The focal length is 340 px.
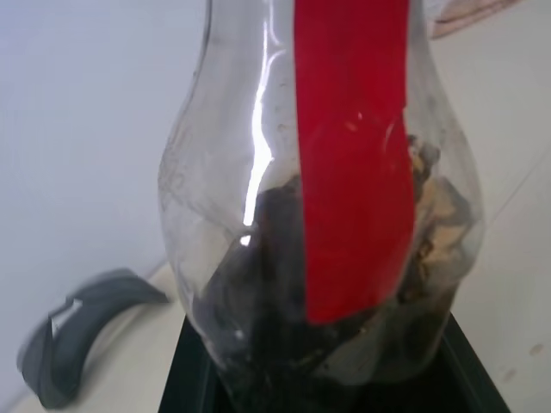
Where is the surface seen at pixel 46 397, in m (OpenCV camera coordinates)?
(-0.274, 0.227, 0.401)

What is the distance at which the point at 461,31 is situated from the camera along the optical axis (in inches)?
20.86

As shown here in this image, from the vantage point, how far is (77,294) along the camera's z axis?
1.459 ft

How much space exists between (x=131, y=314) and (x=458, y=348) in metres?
0.490

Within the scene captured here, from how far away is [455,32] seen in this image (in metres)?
0.538

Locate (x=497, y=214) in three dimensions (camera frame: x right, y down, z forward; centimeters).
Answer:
(16.8, 0.5, 25.4)

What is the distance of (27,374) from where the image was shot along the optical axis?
408 millimetres

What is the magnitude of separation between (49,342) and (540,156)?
55.7 cm

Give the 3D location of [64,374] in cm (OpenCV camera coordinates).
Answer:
(-25.1, 19.9, 39.7)

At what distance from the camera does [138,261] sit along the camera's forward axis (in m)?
0.489

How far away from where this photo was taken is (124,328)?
461 millimetres

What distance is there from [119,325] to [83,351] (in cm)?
9.2

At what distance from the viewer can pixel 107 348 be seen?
0.451 meters

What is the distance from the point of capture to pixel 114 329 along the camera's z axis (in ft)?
1.545

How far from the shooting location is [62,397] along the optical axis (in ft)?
1.325
